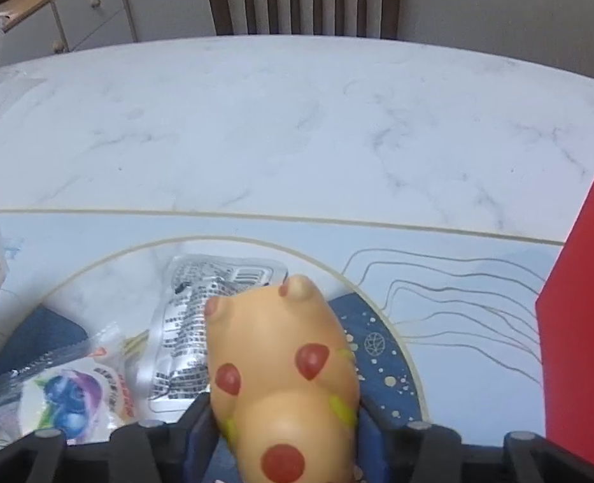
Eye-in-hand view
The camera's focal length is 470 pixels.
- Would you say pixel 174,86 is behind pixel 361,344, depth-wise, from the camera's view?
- yes
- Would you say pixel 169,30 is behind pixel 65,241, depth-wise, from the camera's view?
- yes
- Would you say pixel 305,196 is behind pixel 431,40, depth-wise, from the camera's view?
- no
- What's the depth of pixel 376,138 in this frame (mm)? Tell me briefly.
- Pixel 376,138 has a depth from the camera of 360 mm.
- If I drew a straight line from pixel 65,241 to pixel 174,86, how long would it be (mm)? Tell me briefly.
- The distance from pixel 65,241 to pixel 174,86 is 212 mm.
